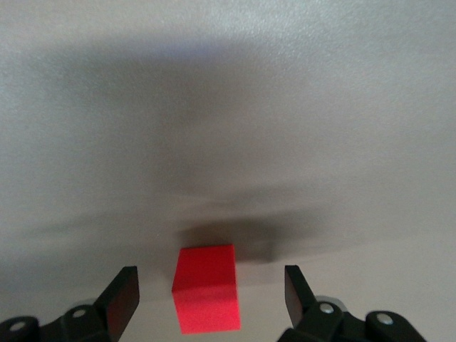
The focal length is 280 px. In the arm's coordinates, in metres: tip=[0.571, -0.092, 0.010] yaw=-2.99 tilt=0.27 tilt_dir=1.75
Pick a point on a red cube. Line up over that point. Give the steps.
Red cube: at (206, 298)
Where the gripper would land: (211, 272)
Error right in the picture ≈ -0.002 m
Error up in the picture ≈ -0.005 m
Picture right, in the arm's axes = (cos(yaw), sin(yaw)) = (cos(-2.99), sin(-2.99)) = (-0.989, -0.151)
Picture up, in the arm's axes = (-sin(yaw), cos(yaw)) = (0.151, -0.989)
Move = error right × picture right + error up × picture up = -0.002 × (-0.989, -0.151) + (-0.005) × (0.151, -0.989) = (0.001, 0.005) m
New position = tip + move = (0.571, -0.092) + (0.001, 0.005) = (0.572, -0.087) m
Distance to move = √(0.001² + 0.005²) = 0.005 m
Lined up already (within 0.02 m)? 0.005 < 0.02, so yes
